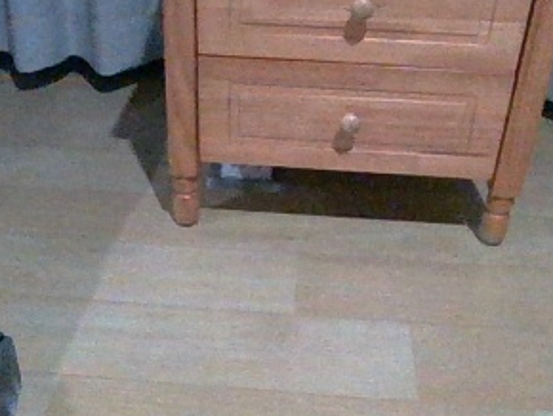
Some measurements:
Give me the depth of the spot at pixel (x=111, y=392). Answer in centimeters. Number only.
76.6

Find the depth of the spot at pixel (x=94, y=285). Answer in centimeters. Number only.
91.1

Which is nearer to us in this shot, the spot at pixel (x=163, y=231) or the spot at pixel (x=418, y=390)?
spot at pixel (x=418, y=390)

